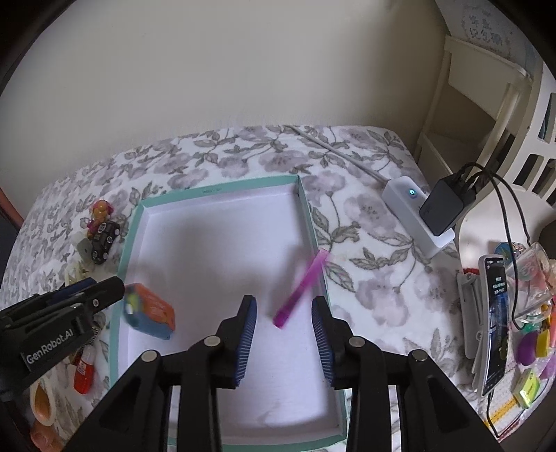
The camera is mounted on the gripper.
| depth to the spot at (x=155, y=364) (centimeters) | 5.2 |
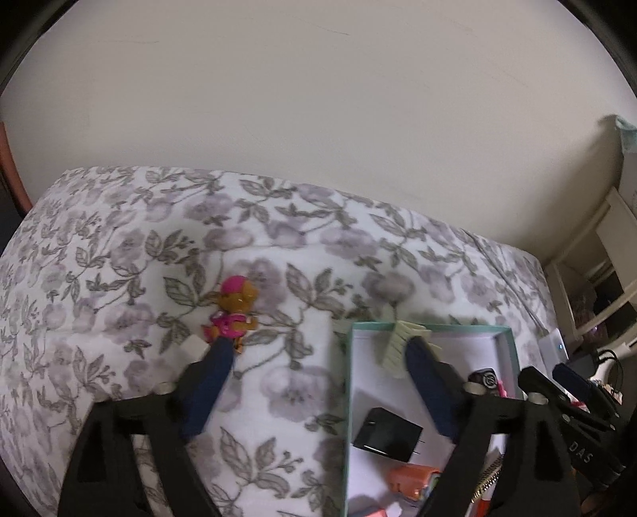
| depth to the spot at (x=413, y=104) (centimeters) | 26.2 |
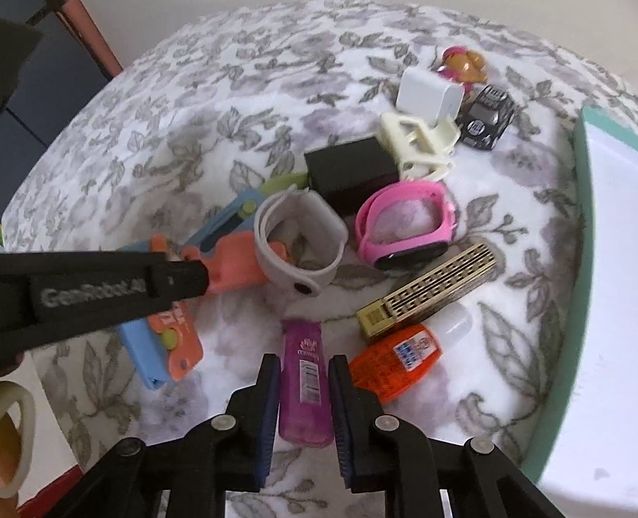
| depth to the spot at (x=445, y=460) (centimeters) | 6.1 |
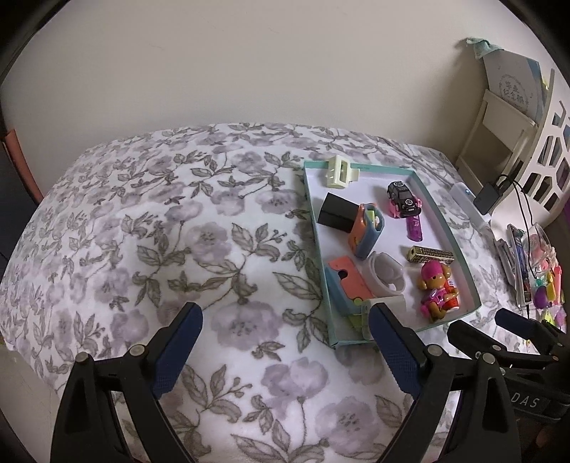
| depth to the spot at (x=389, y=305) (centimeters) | 19.5 |
